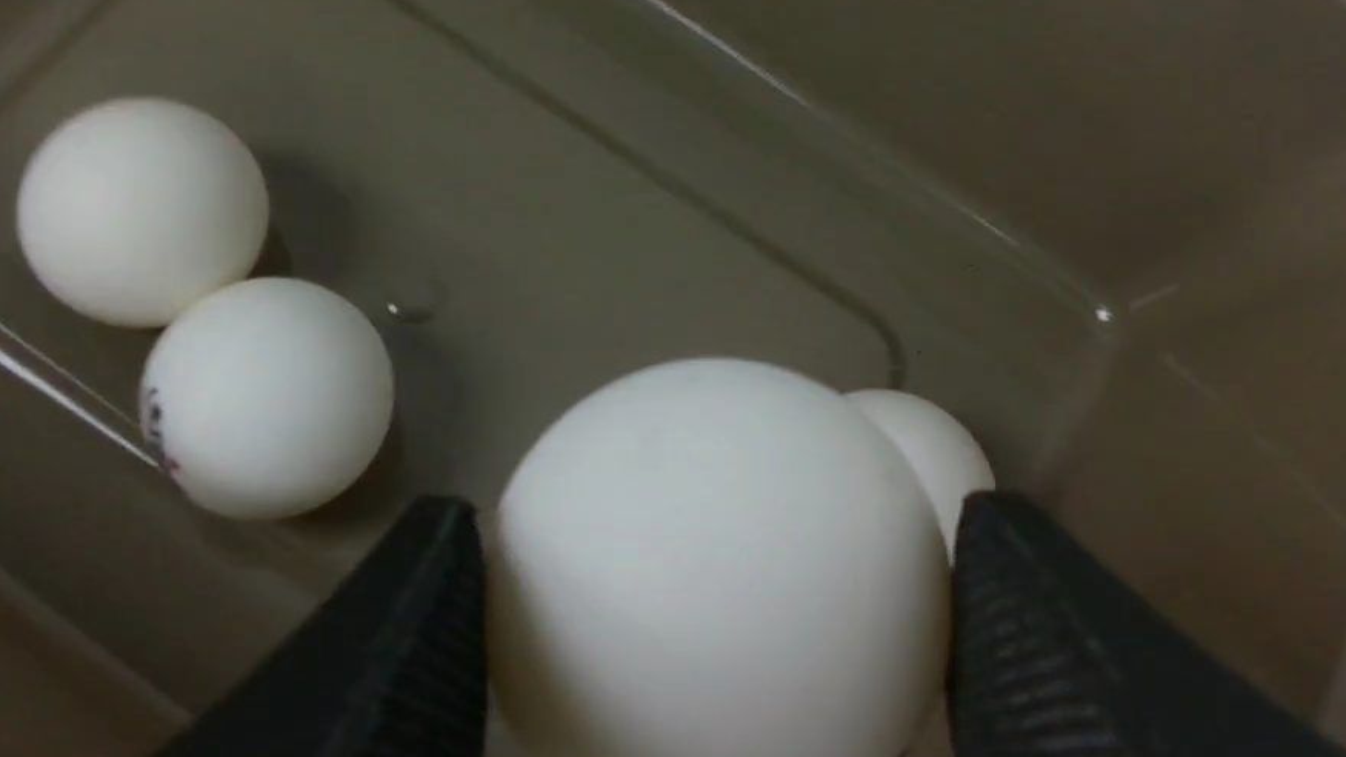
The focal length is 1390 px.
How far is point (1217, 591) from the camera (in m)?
0.215
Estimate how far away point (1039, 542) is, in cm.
10.4
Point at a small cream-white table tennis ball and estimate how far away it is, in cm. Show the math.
Position in the image: (716, 602)
Edge pixels: (491, 563), (949, 563)
Size in pixels = 949 - 491 = 458 px
Physical size ~ 3.6 cm
Depth = focal length * physical size / size in pixels = 1390 * 3.6 / 458 = 10.9 cm
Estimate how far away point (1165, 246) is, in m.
0.275
